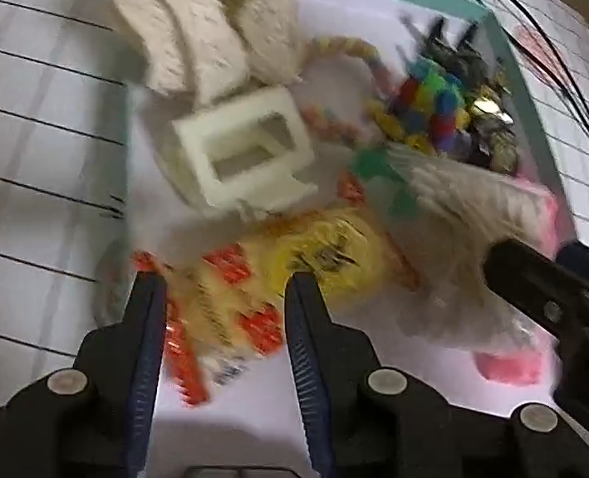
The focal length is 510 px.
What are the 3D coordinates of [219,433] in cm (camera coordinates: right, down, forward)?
(-2.5, 7.2, 17.6)

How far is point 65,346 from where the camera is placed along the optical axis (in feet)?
0.539

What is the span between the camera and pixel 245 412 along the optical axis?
182mm

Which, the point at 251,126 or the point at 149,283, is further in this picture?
the point at 251,126

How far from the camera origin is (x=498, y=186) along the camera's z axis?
21.1 centimetres

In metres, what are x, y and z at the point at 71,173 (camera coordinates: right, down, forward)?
(-0.086, -0.024, 0.184)

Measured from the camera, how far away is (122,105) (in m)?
0.202

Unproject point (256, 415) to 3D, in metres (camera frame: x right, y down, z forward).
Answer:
(-0.013, 0.067, 0.184)

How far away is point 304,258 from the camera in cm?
18.0

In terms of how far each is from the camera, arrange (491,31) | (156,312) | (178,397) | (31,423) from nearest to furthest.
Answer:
(31,423), (156,312), (178,397), (491,31)

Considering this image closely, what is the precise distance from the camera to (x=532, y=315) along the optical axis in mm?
144

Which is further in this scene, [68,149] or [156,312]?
[68,149]

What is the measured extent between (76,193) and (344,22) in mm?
178

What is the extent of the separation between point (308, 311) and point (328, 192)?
108 millimetres

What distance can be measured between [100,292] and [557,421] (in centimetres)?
15.3

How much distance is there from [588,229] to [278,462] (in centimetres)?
26.0

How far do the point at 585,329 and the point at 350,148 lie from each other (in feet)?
0.431

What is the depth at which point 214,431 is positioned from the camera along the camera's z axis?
0.576 feet

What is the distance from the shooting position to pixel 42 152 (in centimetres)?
18.1

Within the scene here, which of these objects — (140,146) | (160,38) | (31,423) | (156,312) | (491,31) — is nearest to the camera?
(31,423)

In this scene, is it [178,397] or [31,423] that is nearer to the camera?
[31,423]

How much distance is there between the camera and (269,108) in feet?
0.625

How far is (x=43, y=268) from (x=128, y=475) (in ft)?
0.410
